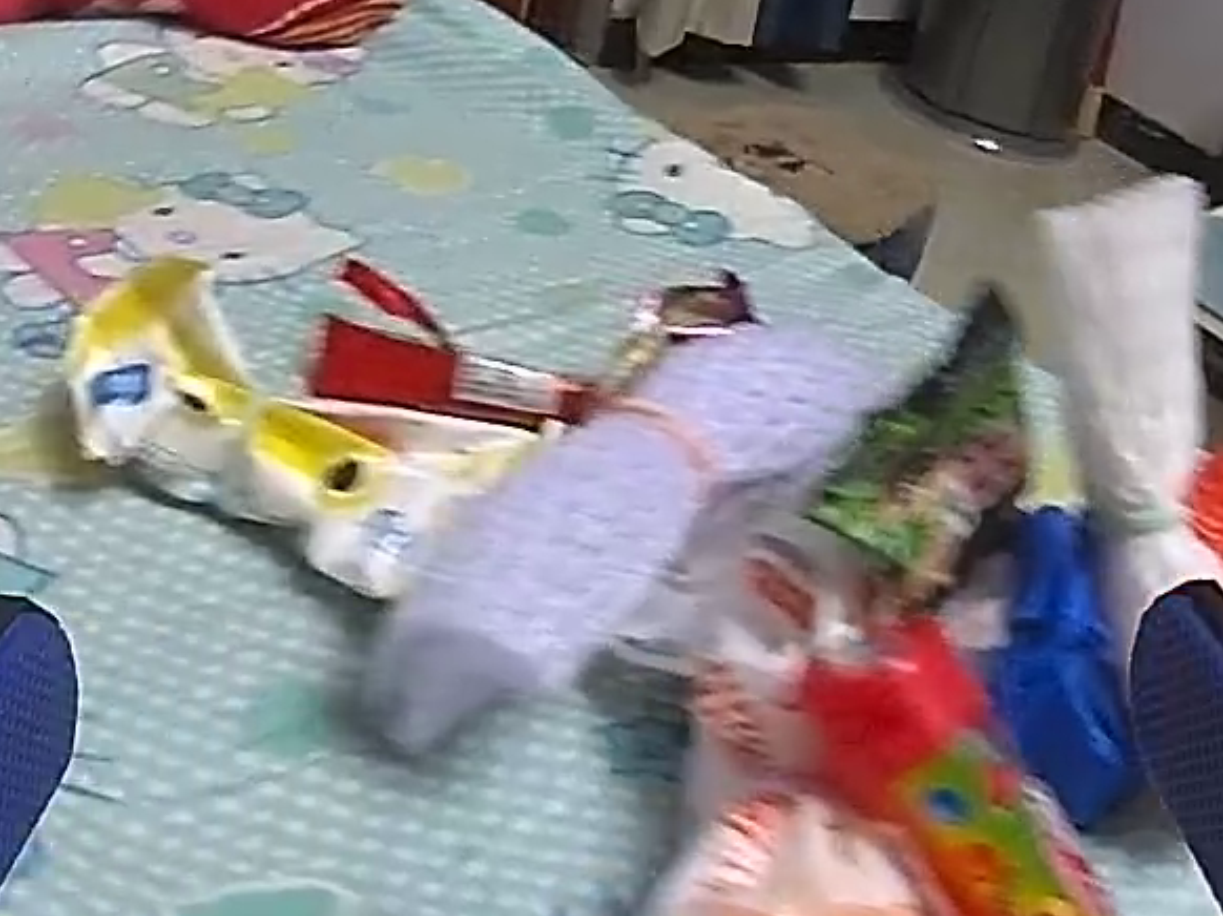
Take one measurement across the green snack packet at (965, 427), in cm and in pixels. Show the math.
True size: about 4.7 cm
Opposite edges: (868, 558), (1020, 354)
Size in the image = sqrt((1020 - 868)^2 + (558 - 354)^2) = 254 px
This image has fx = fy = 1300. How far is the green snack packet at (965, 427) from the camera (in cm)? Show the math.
Distance = focal length * true size / size in the image = 1300 * 4.7 / 254 = 24.1 cm
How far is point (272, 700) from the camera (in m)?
0.24
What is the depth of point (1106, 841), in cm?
24.4
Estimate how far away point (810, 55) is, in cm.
252.7
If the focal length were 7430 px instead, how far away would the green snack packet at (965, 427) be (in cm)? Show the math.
Distance = focal length * true size / size in the image = 7430 * 4.7 / 254 = 137.5 cm
